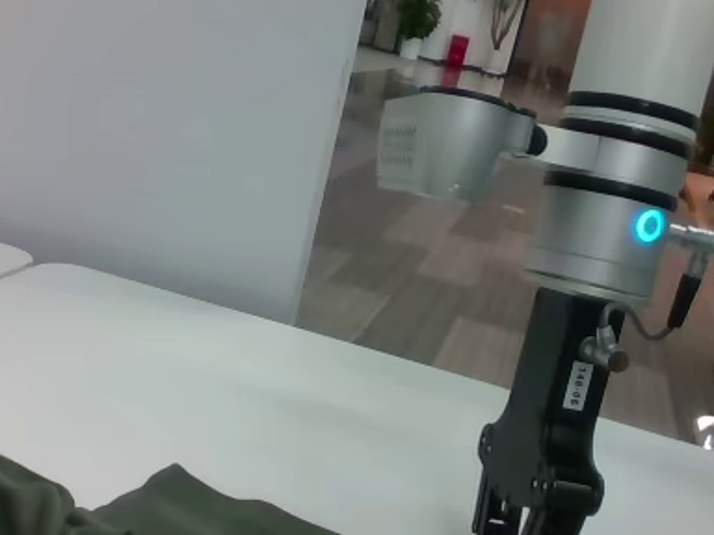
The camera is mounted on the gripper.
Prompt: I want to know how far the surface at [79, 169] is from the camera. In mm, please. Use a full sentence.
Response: The surface at [79, 169] sits 895 mm from the camera.

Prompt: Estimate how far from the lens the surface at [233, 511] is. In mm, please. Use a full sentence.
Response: From the look of it, the surface at [233, 511] is 536 mm from the camera.

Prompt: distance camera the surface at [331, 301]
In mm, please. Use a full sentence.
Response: The picture puts the surface at [331, 301] at a depth of 3279 mm.

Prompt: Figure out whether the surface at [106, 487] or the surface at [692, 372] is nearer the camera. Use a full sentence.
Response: Looking at the surface at [692, 372] and the surface at [106, 487], what sits nearer the lens is the surface at [106, 487].

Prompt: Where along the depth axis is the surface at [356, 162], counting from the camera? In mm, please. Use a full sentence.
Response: The surface at [356, 162] appears at a camera distance of 5428 mm.

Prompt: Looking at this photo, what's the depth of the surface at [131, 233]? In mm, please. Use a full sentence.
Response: The surface at [131, 233] lies at roughly 899 mm from the camera.

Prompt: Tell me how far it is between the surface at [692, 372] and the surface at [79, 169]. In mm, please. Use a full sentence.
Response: In the real scene, the surface at [692, 372] and the surface at [79, 169] are separated by 2755 mm, point to point.

